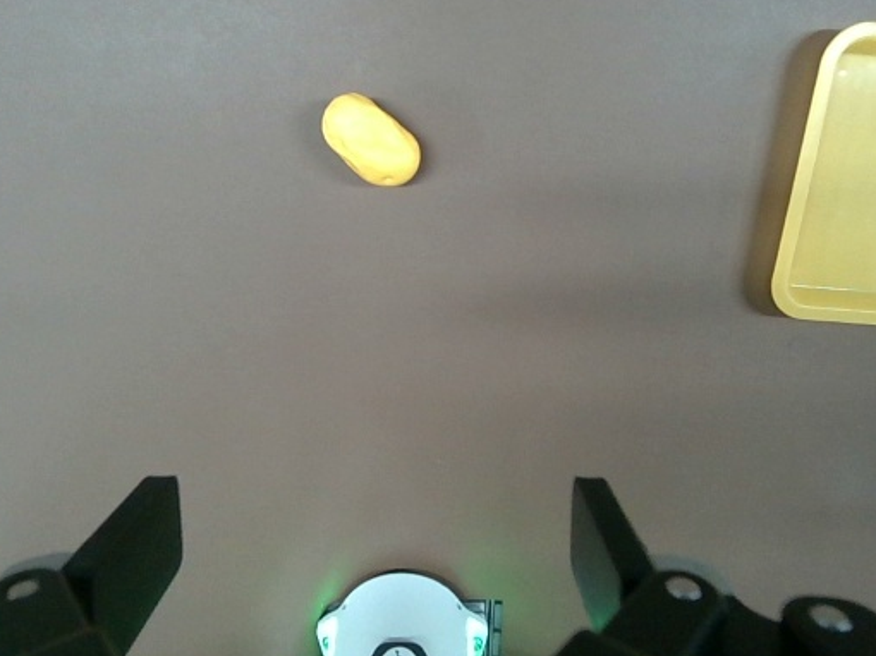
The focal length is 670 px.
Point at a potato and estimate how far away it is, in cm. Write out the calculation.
Pixel: (371, 139)
Endpoints: (329, 105), (413, 179)
Size in pixels = √((413 - 329)² + (179 - 105)²) = 112 px
Actual size ≈ 9.1 cm
Depth = focal length · actual size / size in pixels = 670 · 9.1 / 112 = 54.4 cm
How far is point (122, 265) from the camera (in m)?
0.62
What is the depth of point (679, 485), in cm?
67.7
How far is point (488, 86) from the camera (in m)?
0.58
